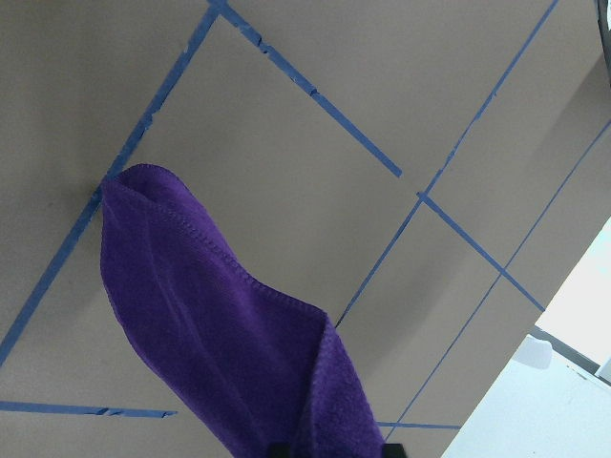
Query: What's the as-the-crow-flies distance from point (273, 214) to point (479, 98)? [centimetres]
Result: 34.9 cm
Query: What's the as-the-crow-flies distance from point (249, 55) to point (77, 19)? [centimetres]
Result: 13.8 cm
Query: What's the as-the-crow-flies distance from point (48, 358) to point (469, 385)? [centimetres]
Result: 102.8 cm
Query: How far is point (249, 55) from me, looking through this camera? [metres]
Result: 0.391 m
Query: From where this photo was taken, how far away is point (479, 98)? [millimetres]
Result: 619 mm
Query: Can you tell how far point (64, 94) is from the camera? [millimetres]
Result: 320 mm
